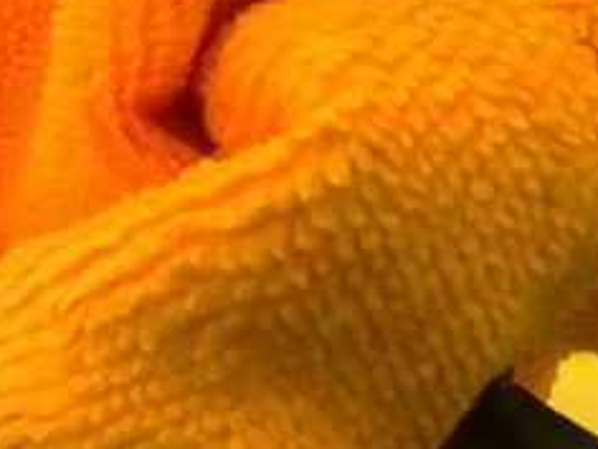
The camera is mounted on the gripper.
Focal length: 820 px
Guess how far the surface at [181, 188] is from the lens.
(a) 6.3 centimetres (b) 3.0 centimetres (c) 1.5 centimetres
a
Less than 3 centimetres from the camera: is that where the surface at [196, 331] is?
(a) Yes (b) No
b
Depth to the surface at [500, 336], please.
(a) 14.9 centimetres (b) 6.9 centimetres (c) 3.2 centimetres (d) 32.3 centimetres
b
Now find how far the surface at [490, 414] is from the surface at [206, 267].
(a) 0.5 centimetres (b) 0.9 centimetres (c) 2.8 centimetres (d) 1.6 centimetres
c
how far is the surface at [46, 249] from the surface at [500, 336] in real life
(a) 1.8 centimetres (b) 3.8 centimetres (c) 8.1 centimetres (d) 0.8 centimetres
b
Along the viewing direction, how far away is the surface at [533, 201]?
(a) 3.6 centimetres (b) 6.7 centimetres (c) 1.9 centimetres
b
